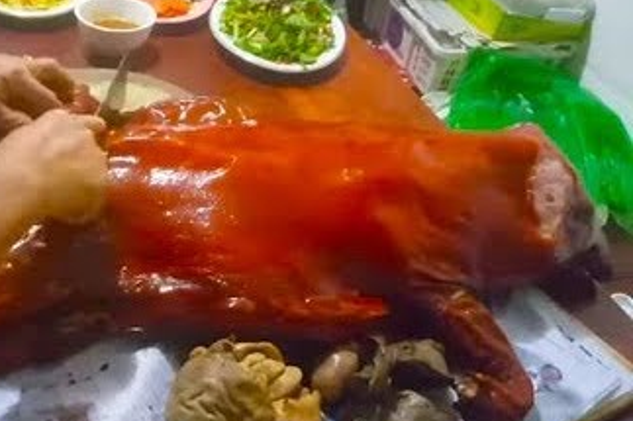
[request] Give me the range from the camera to the knife at (114, 93).
a) 3 feet b) 6 feet
[reply] b) 6 feet
